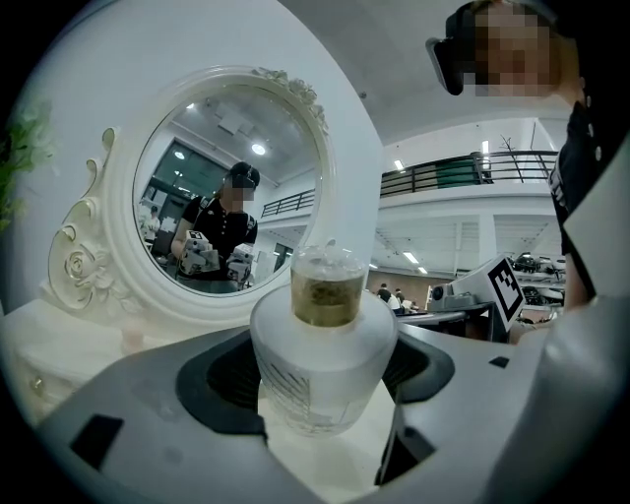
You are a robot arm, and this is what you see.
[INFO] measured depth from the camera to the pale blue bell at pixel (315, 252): not visible
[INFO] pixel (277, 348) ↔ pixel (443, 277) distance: 238.1 inches
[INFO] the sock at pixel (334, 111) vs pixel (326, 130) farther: not in this picture
